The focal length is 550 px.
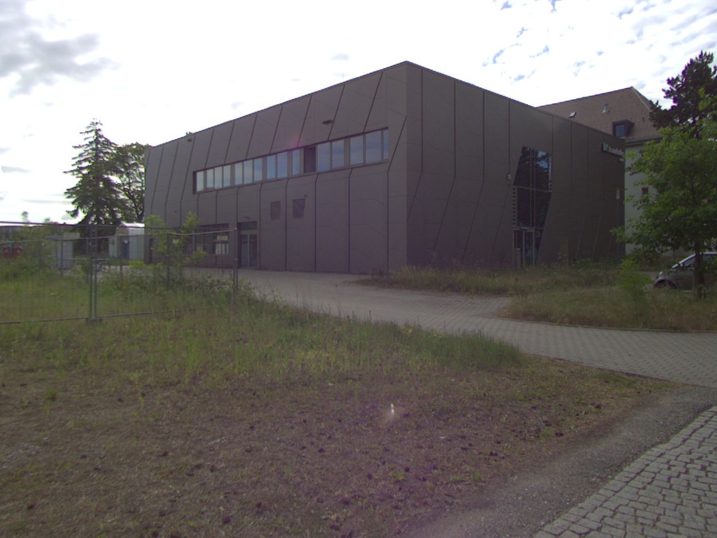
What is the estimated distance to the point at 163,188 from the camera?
44225 mm

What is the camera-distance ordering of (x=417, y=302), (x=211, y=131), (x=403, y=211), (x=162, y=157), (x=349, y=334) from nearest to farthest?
(x=349, y=334), (x=417, y=302), (x=403, y=211), (x=211, y=131), (x=162, y=157)

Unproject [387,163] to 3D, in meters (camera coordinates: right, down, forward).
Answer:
(1.37, -4.99, 26.84)

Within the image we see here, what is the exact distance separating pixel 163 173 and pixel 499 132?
27100 mm

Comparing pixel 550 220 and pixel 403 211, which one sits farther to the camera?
pixel 550 220

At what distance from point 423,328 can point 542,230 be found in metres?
28.1

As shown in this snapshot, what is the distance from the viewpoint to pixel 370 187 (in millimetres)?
27617

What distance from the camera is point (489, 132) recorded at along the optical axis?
30858 mm

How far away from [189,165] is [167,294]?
29.7 meters

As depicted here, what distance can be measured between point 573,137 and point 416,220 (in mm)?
18034

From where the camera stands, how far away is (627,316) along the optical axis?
1173cm

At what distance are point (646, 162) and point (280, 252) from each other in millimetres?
21483

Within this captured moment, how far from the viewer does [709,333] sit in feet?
35.0

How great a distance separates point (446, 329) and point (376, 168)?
17906 millimetres

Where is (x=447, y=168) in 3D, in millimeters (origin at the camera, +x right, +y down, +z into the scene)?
(4482, -4956, 28166)

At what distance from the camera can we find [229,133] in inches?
1443

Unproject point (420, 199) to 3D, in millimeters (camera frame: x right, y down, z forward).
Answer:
(2967, -3242, 26635)

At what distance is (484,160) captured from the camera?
101ft

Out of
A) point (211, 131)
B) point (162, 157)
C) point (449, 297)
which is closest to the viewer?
point (449, 297)

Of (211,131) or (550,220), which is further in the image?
(211,131)

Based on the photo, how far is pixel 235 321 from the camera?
10262mm

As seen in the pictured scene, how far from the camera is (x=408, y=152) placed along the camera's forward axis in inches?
1023
